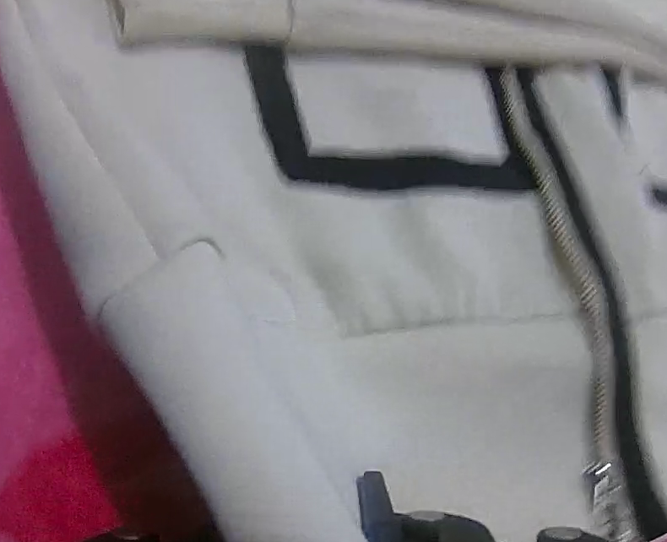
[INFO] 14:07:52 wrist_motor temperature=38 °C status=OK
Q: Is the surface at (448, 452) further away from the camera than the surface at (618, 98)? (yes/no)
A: no
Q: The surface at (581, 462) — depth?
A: 21.4 centimeters
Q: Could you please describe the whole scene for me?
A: A white or cream garment with black trim and a metal zipper fills most of the view. Pink and red material shows along the left side, and dark parts that look like the gripper's are visible at the bottom edge. The picture is somewhat blurry.
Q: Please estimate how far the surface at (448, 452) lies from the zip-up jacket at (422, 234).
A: 7.5 centimeters
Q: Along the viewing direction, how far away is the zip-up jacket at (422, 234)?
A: 21.7 centimeters
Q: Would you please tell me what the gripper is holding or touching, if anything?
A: The gripper doesn't clearly appear to be holding anything, though it is too close to the garment to tell whether it is touching it.
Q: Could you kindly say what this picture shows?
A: It shows a close view of a pale garment with black trim and a zipper, lying against a pink and red background.
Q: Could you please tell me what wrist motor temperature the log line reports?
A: The log line reports a wrist motor temperature of 38 °C.
